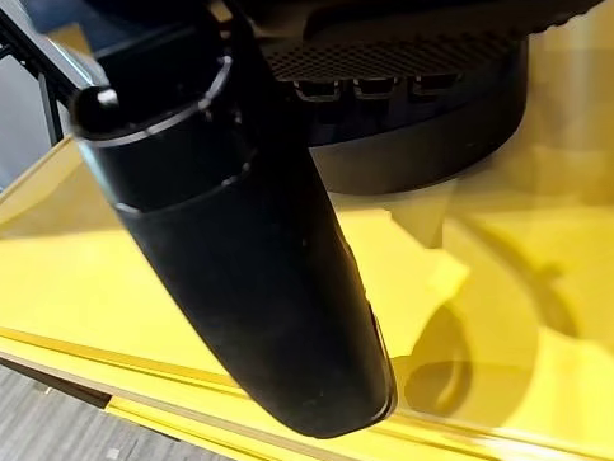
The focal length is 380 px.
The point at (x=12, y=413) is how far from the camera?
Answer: approximately 1.346 m
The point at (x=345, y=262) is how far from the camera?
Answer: approximately 0.072 m
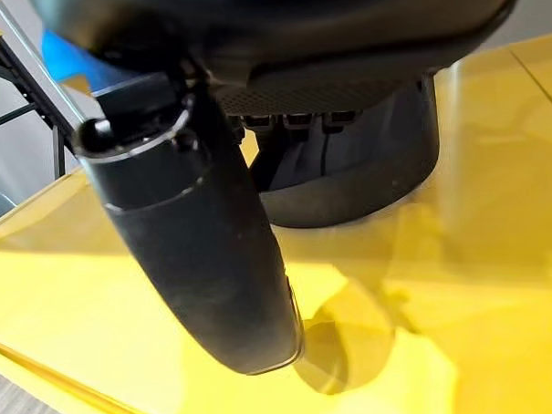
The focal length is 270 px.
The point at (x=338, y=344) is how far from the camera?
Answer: approximately 0.122 m
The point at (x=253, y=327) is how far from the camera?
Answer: approximately 0.079 m
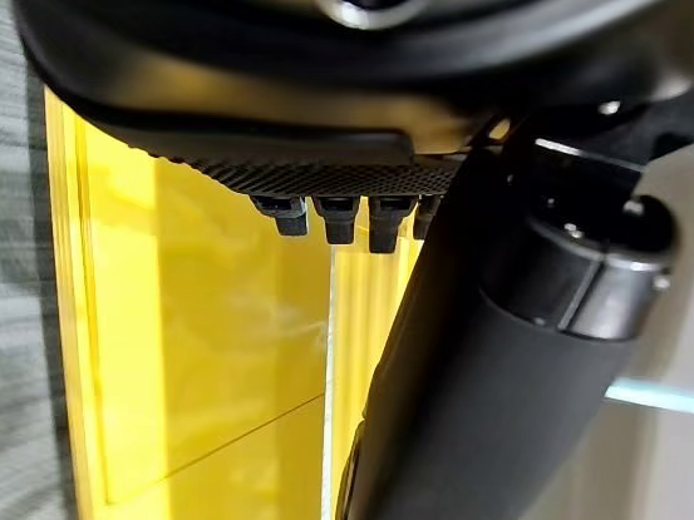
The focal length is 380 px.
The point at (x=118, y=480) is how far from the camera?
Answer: approximately 0.470 m
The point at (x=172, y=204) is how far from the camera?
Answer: approximately 0.495 m
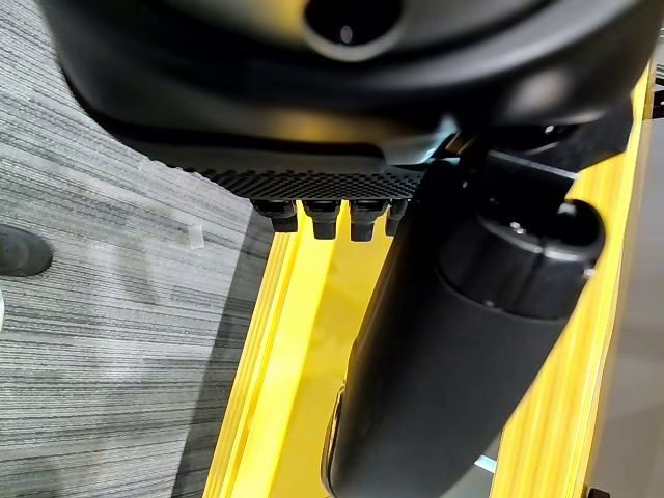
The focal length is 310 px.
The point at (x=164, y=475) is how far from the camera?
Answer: approximately 0.572 m
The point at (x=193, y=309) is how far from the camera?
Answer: approximately 0.588 m
